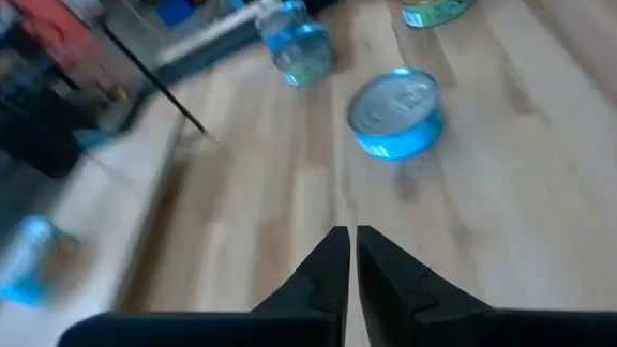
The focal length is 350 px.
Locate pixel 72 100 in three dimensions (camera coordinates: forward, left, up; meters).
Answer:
(3.716, 2.457, 0.762)

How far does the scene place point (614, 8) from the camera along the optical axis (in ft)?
0.959

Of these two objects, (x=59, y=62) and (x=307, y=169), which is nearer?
(x=307, y=169)

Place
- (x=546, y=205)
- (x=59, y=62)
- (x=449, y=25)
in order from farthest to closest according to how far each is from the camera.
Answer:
(x=59, y=62) → (x=449, y=25) → (x=546, y=205)

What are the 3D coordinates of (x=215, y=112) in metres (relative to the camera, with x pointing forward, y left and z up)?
(0.539, 0.141, 0.092)

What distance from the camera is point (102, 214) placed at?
16.56 inches

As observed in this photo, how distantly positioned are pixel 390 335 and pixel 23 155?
12.501ft

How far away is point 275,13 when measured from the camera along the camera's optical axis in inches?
22.06

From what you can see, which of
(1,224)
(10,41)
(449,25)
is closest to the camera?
(449,25)

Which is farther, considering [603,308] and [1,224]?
[1,224]

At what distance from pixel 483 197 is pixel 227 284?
0.758 feet

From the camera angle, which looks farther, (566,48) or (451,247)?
(566,48)

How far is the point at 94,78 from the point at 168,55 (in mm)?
4419

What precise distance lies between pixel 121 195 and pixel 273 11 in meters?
0.377

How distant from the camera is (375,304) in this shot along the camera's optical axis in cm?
8.0

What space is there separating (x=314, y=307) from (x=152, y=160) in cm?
43.6

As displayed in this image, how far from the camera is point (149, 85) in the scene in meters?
0.718

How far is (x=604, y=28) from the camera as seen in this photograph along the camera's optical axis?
28.4 cm

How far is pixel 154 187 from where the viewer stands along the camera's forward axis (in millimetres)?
402

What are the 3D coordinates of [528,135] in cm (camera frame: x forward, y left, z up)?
(26.0, -17.0, 2.9)

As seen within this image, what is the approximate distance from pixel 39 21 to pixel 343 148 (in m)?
4.950

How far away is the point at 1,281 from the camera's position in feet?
1.198

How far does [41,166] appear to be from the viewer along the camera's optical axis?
3.108 metres
